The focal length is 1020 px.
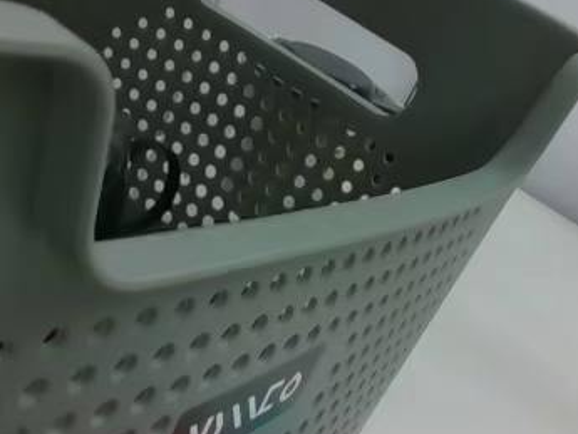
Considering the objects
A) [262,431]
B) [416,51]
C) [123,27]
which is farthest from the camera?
[123,27]

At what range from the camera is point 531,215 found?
866mm

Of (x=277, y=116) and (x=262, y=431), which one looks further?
(x=277, y=116)

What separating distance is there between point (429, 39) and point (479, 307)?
28.8cm

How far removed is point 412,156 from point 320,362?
155 mm

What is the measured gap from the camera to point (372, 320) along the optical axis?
28.1cm

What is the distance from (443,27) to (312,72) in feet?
0.196

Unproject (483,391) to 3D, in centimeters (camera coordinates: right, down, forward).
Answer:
(10.1, 9.1, 54.0)

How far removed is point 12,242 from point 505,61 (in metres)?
0.273

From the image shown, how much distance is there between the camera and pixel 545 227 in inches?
33.60

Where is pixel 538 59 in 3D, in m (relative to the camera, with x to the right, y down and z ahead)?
(0.087, -0.055, 0.364)

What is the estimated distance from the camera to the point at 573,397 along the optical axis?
1.913 ft

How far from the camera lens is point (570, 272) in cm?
77.9

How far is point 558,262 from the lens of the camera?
31.01 inches

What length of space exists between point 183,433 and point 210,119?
0.815ft

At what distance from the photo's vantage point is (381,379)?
35.1 cm

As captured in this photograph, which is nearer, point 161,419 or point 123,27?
point 161,419

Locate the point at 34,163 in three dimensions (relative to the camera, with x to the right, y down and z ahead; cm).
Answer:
(-3.2, -0.7, 12.6)

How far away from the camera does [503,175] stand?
0.954ft

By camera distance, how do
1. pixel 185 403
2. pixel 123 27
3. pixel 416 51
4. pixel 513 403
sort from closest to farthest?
1. pixel 185 403
2. pixel 416 51
3. pixel 123 27
4. pixel 513 403

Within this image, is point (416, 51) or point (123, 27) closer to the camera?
point (416, 51)

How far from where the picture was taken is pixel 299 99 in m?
0.425

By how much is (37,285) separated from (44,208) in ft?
0.053
